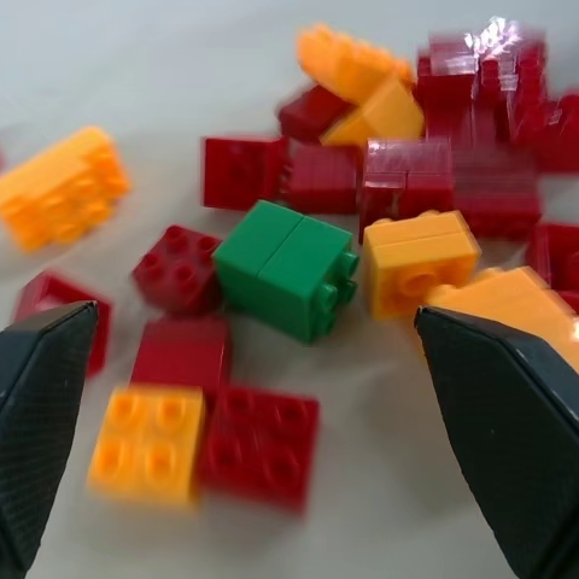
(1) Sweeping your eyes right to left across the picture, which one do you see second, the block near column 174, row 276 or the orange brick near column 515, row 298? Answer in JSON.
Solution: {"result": "the block"}
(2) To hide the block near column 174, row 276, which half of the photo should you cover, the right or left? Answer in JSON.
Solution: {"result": "left"}
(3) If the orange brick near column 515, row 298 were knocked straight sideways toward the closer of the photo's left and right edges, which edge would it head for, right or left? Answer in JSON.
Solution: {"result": "right"}
